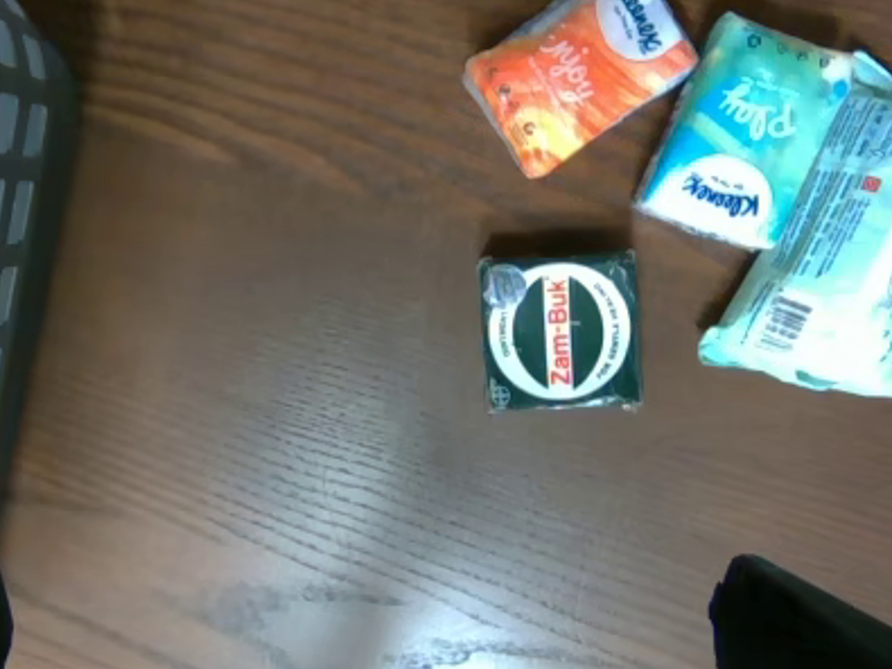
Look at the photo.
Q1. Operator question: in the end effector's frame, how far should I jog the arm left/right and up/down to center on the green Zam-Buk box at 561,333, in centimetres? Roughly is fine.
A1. 8 centimetres to the right and 6 centimetres down

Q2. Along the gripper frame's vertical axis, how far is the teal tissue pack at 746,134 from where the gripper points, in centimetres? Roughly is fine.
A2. 2 centimetres up

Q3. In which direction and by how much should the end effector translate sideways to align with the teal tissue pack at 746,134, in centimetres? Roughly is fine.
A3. 14 centimetres to the right

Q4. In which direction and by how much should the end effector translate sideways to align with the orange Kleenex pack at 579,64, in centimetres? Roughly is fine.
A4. 8 centimetres to the right

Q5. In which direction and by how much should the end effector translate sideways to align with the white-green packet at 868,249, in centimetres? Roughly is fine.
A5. 18 centimetres to the right

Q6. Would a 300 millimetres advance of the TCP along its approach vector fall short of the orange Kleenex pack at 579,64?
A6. nope

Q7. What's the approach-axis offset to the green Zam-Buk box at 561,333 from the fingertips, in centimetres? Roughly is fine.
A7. roughly 20 centimetres

